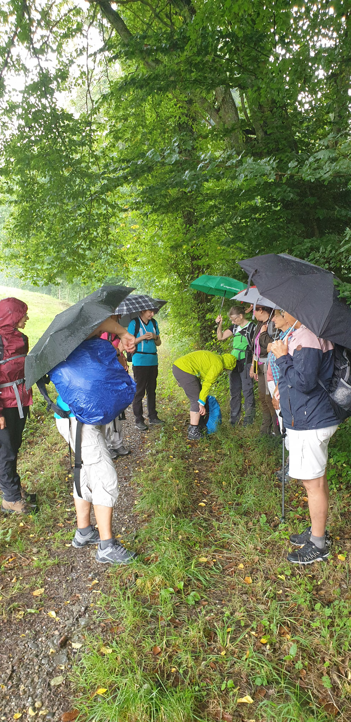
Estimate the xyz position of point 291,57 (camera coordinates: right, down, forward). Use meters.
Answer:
(1.08, -2.83, 3.76)

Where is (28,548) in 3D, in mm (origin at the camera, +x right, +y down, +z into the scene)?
(-1333, 1701, 3660)

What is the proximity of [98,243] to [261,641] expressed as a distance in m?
5.51

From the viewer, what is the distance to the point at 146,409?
26.5 feet

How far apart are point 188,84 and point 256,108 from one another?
0.81m

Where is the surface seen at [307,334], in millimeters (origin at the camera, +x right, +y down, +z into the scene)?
(931, -186, 2850)

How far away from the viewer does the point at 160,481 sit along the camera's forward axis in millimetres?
4535

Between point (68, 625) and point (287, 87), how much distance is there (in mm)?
5004

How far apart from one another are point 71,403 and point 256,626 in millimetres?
1948

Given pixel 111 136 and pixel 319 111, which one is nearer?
pixel 319 111

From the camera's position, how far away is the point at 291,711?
207 centimetres

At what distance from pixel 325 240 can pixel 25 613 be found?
4.09 m

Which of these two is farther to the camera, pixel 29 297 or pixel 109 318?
pixel 29 297

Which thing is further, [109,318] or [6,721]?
[109,318]

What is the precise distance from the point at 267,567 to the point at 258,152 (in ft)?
14.1

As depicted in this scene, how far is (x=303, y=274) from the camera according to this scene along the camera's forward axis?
296 cm

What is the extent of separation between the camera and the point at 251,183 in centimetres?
385

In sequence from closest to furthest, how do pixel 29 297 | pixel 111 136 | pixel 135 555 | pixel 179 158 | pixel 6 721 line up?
pixel 6 721 → pixel 135 555 → pixel 179 158 → pixel 111 136 → pixel 29 297

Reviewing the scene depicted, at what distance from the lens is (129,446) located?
5.92 metres

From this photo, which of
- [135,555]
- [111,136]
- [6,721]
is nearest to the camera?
[6,721]

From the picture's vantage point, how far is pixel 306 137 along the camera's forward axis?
435cm

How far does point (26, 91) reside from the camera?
543cm

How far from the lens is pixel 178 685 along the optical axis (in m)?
2.28
